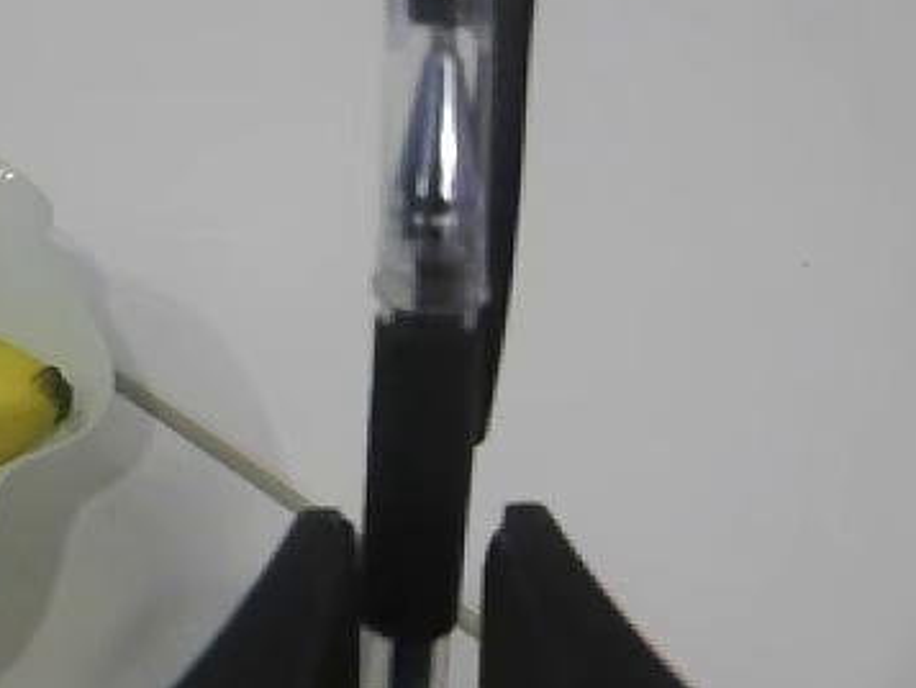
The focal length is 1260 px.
The pen @ (x=437, y=173) within 1.9 cm of the fingers' ends? no
